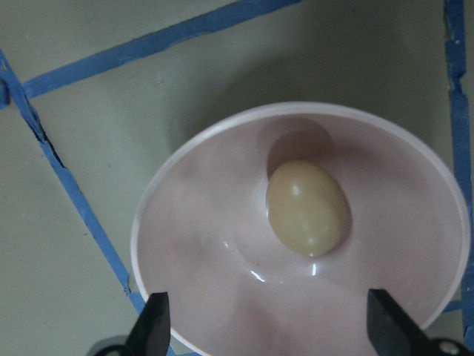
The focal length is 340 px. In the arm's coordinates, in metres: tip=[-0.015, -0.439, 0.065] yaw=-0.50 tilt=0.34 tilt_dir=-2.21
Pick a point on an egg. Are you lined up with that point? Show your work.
Egg: at (306, 205)
Going straight down, the gripper lands at: (263, 228)
Gap right in the picture ≈ 0.023 m
Gap up in the picture ≈ 0.029 m
Picture right, in the arm's axes = (cos(yaw), sin(yaw)) = (cos(-0.50), sin(-0.50)) = (0.878, -0.479)
Picture up, in the arm's axes = (-sin(yaw), cos(yaw)) = (0.479, 0.878)
Move = gap right * picture right + gap up * picture up = 0.023 * (0.878, -0.479) + 0.029 * (0.479, 0.878) = (0.034, 0.014) m
Goal = tip + move = (-0.015, -0.439) + (0.034, 0.014) = (0.019, -0.425) m
Distance to move = sqrt(0.034^2 + 0.014^2) = 0.037 m
Lined up (within 0.02 m)? 0.037 >= 0.02, so no
